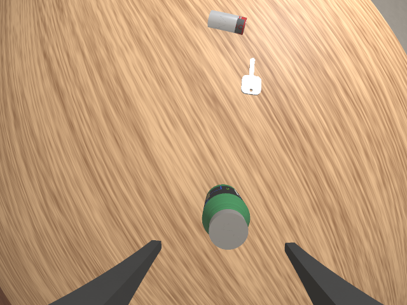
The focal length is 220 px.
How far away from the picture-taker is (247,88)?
274mm

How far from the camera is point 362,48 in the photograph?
26.9 centimetres

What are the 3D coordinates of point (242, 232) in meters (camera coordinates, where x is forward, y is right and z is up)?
(0.158, 0.029, -0.060)

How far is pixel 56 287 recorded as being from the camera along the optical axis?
0.942 feet

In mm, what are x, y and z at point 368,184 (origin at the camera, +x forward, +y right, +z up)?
(265, 247, -49)

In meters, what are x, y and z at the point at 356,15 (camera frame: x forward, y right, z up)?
(0.271, 0.265, 0.244)

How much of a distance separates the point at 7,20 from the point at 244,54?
553 mm

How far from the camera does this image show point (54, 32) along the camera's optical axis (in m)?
0.30

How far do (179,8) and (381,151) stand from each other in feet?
1.25

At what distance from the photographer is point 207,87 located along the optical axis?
0.28 metres

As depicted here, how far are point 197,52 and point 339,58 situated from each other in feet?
0.70

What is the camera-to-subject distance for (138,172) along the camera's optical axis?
0.927 feet

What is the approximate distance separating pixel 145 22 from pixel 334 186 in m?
0.37

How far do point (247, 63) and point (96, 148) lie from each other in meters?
0.24

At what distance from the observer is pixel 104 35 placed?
0.953ft

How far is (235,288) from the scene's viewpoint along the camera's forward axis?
0.894ft

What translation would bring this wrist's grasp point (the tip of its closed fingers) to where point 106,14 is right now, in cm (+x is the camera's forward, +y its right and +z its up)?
(17.4, -17.4, 27.9)

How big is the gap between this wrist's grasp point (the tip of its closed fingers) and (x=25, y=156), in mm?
364

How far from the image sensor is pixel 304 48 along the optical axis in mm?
275

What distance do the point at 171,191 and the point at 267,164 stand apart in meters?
0.13
